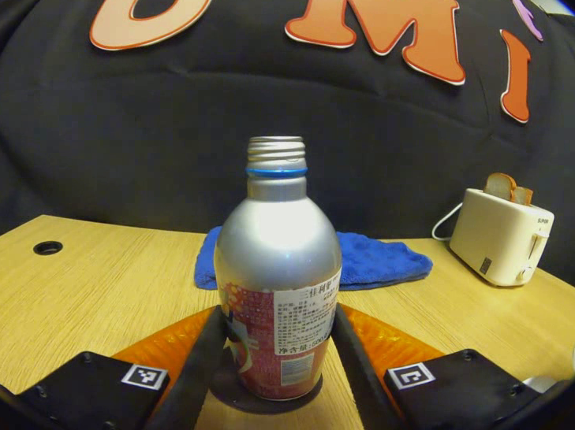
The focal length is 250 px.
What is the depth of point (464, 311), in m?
0.243
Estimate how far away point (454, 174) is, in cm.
45.5
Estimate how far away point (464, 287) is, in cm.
31.2
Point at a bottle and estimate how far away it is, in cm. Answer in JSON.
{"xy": [278, 245], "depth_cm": 9.6}
